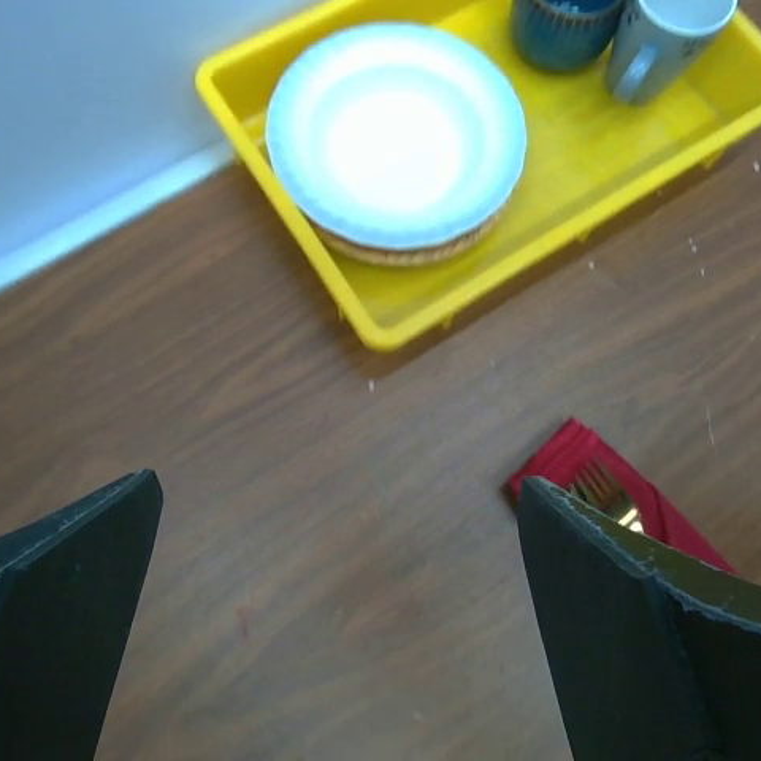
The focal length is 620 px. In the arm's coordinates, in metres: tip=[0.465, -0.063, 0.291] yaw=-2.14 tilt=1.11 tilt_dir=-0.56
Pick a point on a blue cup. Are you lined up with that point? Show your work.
Blue cup: at (562, 35)
Where the gripper would land, going straight down: (358, 532)
Error right in the picture ≈ 0.150 m
Error up in the picture ≈ 0.359 m
Picture right, in the arm's axes = (cos(yaw), sin(yaw)) = (cos(-2.14), sin(-2.14)) = (-0.539, -0.842)
Picture up, in the arm's axes = (-sin(yaw), cos(yaw)) = (0.842, -0.539)
Move = error right × picture right + error up × picture up = 0.150 × (-0.539, -0.842) + 0.359 × (0.842, -0.539) = (0.221, -0.320) m
Target = tip + move = (0.465, -0.063) + (0.221, -0.320) = (0.686, -0.383) m
Distance to move = √(0.221² + (-0.320)²) = 0.389 m
Lined up (within 0.02 m)? 0.389 ≥ 0.02, so no
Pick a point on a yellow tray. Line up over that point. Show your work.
Yellow tray: at (601, 154)
Where the gripper would land, going straight down: (358, 532)
Error right in the picture ≈ 0.189 m
Error up in the picture ≈ 0.291 m
Picture right, in the arm's axes = (cos(yaw), sin(yaw)) = (cos(-2.14), sin(-2.14)) = (-0.539, -0.842)
Picture up, in the arm's axes = (-sin(yaw), cos(yaw)) = (0.842, -0.539)
Move = error right × picture right + error up × picture up = 0.189 × (-0.539, -0.842) + 0.291 × (0.842, -0.539) = (0.143, -0.316) m
Target = tip + move = (0.465, -0.063) + (0.143, -0.316) = (0.608, -0.379) m
Distance to move = √(0.143² + (-0.316)²) = 0.347 m
Lined up to begin with (within 0.02 m)? 0.347 ≥ 0.02, so no
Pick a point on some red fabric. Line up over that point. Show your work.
Red fabric: at (576, 444)
Where the gripper would land, going straight down: (358, 532)
Error right in the picture ≈ 0.145 m
Error up in the picture ≈ 0.057 m
Picture right, in the arm's axes = (cos(yaw), sin(yaw)) = (cos(-2.14), sin(-2.14)) = (-0.539, -0.842)
Picture up, in the arm's axes = (-sin(yaw), cos(yaw)) = (0.842, -0.539)
Move = error right × picture right + error up × picture up = 0.145 × (-0.539, -0.842) + 0.057 × (0.842, -0.539) = (-0.030, -0.153) m
Target = tip + move = (0.465, -0.063) + (-0.030, -0.153) = (0.435, -0.216) m
Distance to move = √((-0.030)² + (-0.153)²) = 0.156 m
Lined up to begin with (within 0.02 m)? 0.156 ≥ 0.02, so no
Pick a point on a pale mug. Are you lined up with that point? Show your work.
Pale mug: at (661, 35)
Where the gripper would land, going straight down: (358, 532)
Error right in the picture ≈ 0.204 m
Error up in the picture ≈ 0.325 m
Picture right, in the arm's axes = (cos(yaw), sin(yaw)) = (cos(-2.14), sin(-2.14)) = (-0.539, -0.842)
Picture up, in the arm's axes = (-sin(yaw), cos(yaw)) = (0.842, -0.539)
Move = error right × picture right + error up × picture up = 0.204 × (-0.539, -0.842) + 0.325 × (0.842, -0.539) = (0.164, -0.347) m
Target = tip + move = (0.465, -0.063) + (0.164, -0.347) = (0.629, -0.410) m
Distance to move = √(0.164² + (-0.347)²) = 0.384 m
Lined up (within 0.02 m)? 0.384 ≥ 0.02, so no
